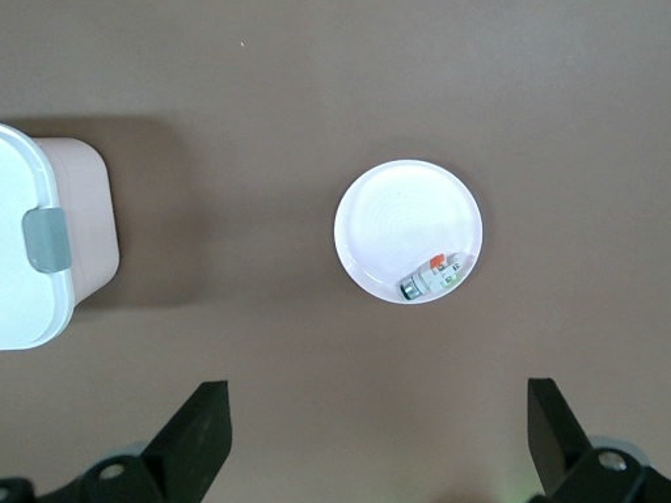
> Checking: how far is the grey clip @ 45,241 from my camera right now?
50.0 centimetres or so.
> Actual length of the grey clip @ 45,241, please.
It measures roughly 6.5 centimetres.
